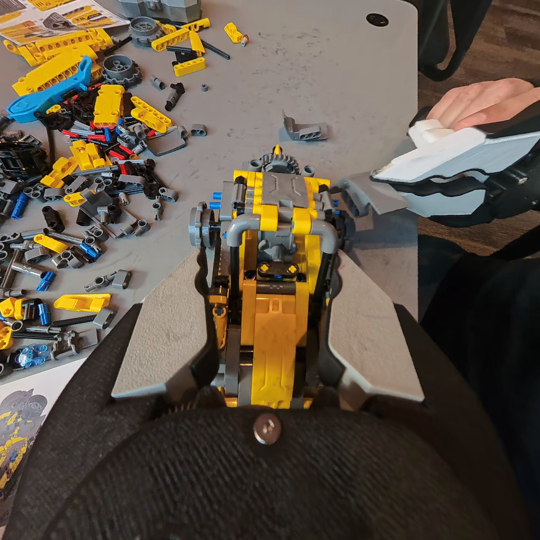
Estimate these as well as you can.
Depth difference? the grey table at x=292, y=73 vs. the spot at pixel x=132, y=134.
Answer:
6.9 cm
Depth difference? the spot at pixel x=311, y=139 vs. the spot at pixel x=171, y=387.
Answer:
18.7 cm
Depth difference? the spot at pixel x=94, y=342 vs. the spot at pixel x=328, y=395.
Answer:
10.4 cm
